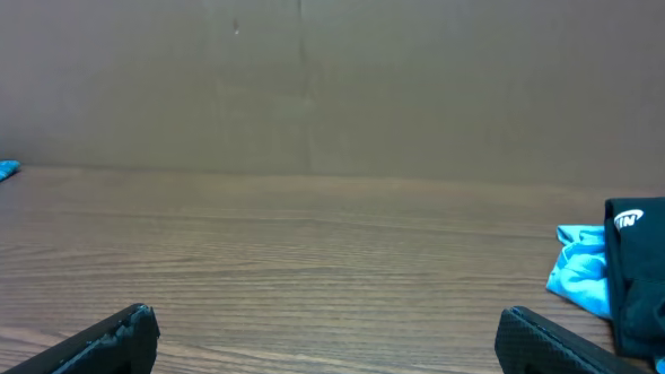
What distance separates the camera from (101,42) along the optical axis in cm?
59.3

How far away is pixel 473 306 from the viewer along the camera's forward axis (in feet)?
1.167

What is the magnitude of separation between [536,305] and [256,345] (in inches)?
10.56

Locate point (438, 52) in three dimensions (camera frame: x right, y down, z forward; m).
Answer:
(0.155, -0.197, 0.539)

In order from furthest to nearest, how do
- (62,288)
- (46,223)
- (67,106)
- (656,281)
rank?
(67,106)
(46,223)
(62,288)
(656,281)

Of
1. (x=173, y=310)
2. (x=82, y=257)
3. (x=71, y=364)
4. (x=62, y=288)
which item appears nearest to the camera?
(x=71, y=364)

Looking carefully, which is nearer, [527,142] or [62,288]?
[62,288]

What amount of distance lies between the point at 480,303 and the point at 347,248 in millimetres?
160

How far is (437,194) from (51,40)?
68.4 centimetres

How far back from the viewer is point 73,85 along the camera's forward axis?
63.2cm

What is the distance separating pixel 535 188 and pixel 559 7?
0.852 ft

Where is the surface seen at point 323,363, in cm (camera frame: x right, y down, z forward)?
(-0.8, 14.5, 29.9)

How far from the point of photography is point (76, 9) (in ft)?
1.886

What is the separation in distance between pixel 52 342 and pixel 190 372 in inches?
5.45

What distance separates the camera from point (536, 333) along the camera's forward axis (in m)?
0.079

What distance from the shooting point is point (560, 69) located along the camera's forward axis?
1.728 ft

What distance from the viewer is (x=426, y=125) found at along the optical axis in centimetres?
58.7

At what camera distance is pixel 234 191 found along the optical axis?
0.597m

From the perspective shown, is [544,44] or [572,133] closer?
[544,44]

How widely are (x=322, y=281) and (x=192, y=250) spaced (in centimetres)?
17.3

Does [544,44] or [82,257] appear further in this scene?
[544,44]

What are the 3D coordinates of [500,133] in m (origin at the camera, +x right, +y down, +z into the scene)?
(0.263, -0.083, 0.577)

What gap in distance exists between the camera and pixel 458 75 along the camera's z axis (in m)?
0.549
